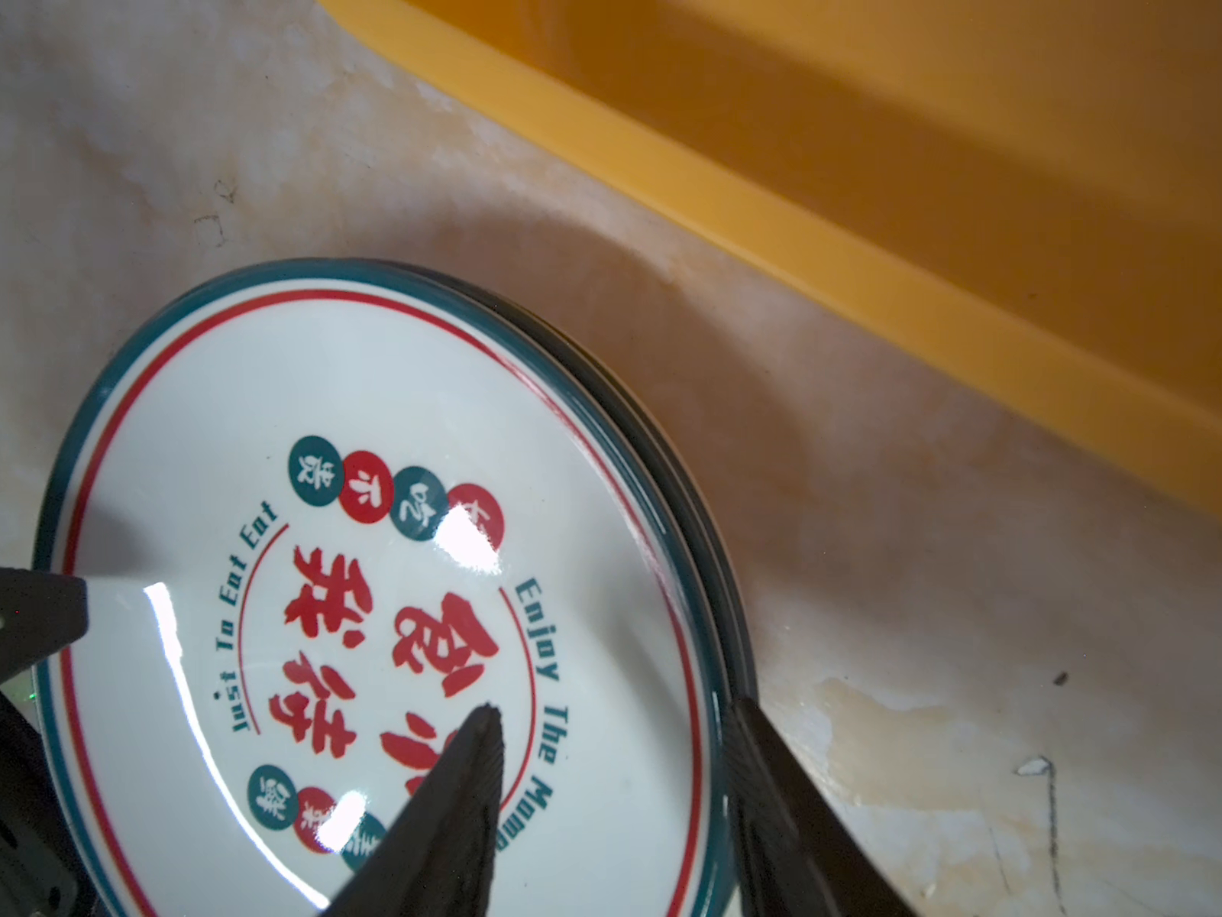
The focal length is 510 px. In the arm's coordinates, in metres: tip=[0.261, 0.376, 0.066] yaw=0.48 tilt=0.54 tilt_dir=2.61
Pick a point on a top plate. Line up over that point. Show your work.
Top plate: pixel (368, 533)
Where the gripper would land: (633, 679)
Offset right in the image ≈ -0.072 m
Offset up in the image ≈ 0.027 m
Image right, in the arm's axes = (cos(yaw), sin(yaw)) = (cos(0.48), sin(0.48)) = (0.887, 0.462)
Image up, in the arm's axes = (-sin(yaw), cos(yaw)) = (-0.462, 0.887)
Move = offset right × image right + offset up × image up = -0.072 × (0.887, 0.462) + 0.027 × (-0.462, 0.887) = (-0.076, -0.009) m
New position = tip + move = (0.261, 0.376) + (-0.076, -0.009) = (0.185, 0.367) m
Length of the move = √((-0.076)² + (-0.009)²) = 0.077 m
Lined up to begin with (within 0.02 m)? 0.077 ≥ 0.02, so no
